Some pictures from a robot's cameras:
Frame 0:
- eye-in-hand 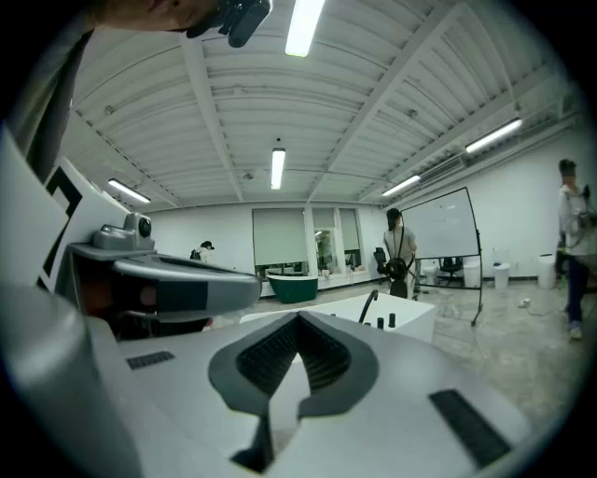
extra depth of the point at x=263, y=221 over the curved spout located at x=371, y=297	318 cm.
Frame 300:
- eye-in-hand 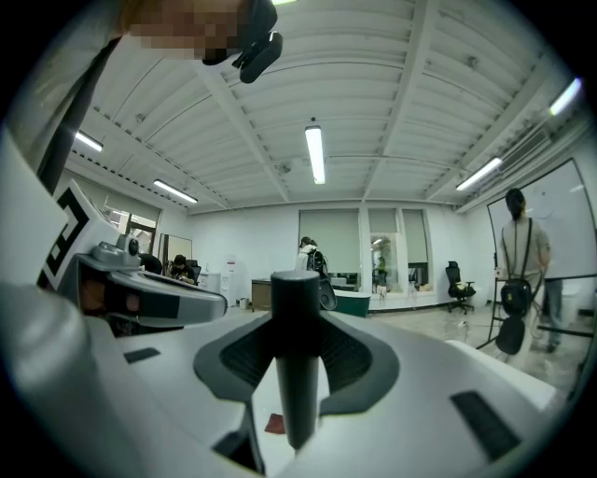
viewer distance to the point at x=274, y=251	342 cm.
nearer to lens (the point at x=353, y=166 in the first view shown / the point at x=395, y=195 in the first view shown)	The point at x=353, y=166 in the first view shown.
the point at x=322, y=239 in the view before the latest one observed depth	417 cm.
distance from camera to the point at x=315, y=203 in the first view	418 cm.
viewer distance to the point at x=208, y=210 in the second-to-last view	340 cm.
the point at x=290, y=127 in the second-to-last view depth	165 cm.
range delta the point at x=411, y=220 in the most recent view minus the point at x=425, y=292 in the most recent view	47 cm.
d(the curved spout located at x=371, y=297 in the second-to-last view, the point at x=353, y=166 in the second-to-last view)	288 cm.
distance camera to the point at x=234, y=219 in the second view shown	377 cm.
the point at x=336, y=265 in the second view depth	324 cm.
